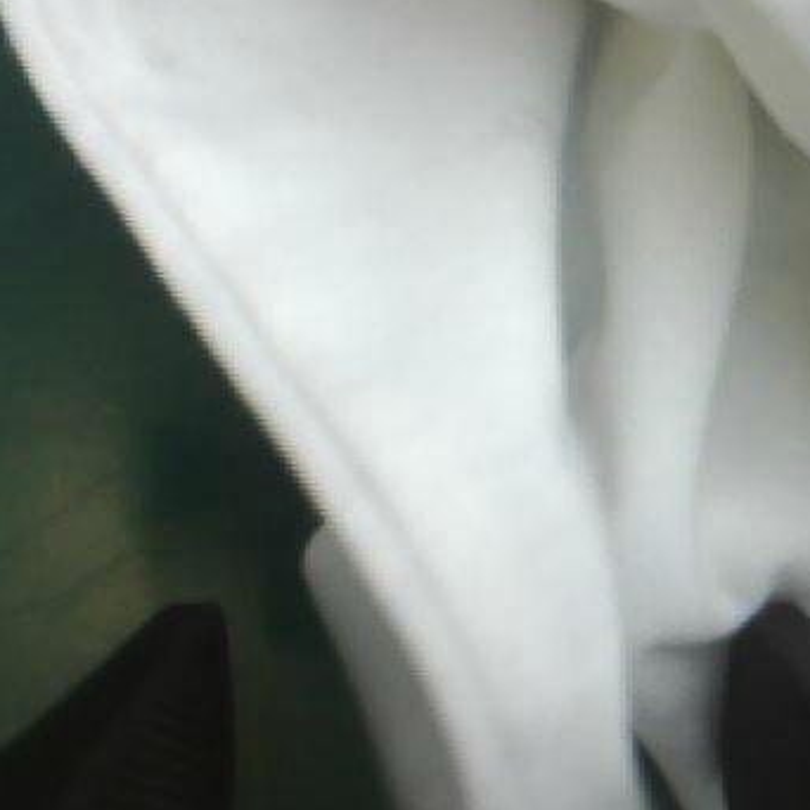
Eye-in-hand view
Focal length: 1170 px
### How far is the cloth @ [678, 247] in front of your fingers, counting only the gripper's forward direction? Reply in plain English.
The forward distance from the fingertips along the gripper's axis to the cloth @ [678, 247] is 1.9 centimeters.

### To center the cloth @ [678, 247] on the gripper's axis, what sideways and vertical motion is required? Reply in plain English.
Aligning the claw with the cloth @ [678, 247] in the gripper frame takes 2.0 centimeters to the right and 4.1 centimeters up.

